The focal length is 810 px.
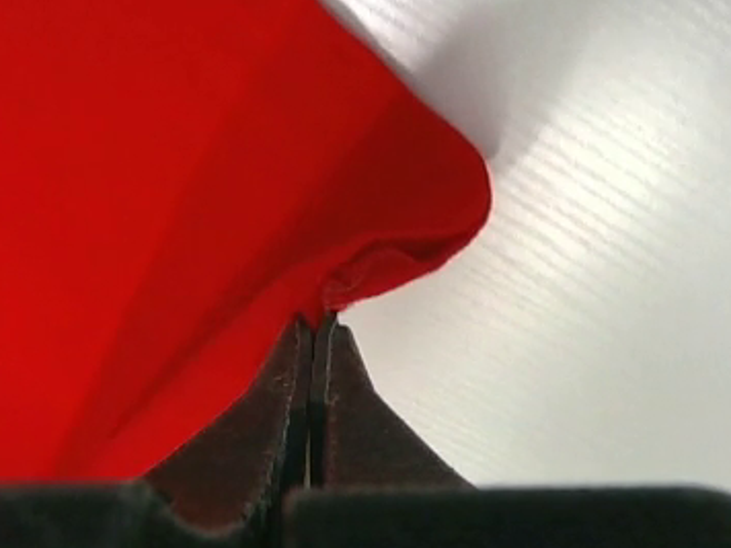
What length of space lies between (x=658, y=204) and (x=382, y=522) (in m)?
0.184

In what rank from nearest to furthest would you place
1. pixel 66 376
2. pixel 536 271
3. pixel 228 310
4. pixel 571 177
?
pixel 571 177 → pixel 536 271 → pixel 228 310 → pixel 66 376

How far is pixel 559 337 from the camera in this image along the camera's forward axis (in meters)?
0.234

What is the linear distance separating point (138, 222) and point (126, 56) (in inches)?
2.09

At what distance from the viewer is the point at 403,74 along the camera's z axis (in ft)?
0.644

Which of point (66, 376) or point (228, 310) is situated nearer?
point (228, 310)

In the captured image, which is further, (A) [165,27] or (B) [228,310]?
(B) [228,310]

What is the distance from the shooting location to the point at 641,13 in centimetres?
17.3

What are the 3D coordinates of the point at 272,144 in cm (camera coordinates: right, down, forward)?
(-2.5, -3.5, 21.5)

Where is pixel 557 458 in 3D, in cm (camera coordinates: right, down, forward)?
(6.2, 5.9, 26.4)

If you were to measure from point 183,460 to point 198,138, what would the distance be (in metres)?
0.148

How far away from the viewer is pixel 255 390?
10.9 centimetres

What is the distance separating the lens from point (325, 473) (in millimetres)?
83

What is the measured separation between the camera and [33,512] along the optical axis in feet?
0.111

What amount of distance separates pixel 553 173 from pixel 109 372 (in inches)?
6.58

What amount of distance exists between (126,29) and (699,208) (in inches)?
5.98

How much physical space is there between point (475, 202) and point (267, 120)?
0.059 metres

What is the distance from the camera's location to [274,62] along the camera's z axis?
202 mm

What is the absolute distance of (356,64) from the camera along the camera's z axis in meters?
0.197

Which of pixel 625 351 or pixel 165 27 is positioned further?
pixel 625 351

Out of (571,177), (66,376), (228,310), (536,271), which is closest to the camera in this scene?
(571,177)

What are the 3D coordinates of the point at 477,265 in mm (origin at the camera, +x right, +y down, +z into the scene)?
(31, -2, 226)

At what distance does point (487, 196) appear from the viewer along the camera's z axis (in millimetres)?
208
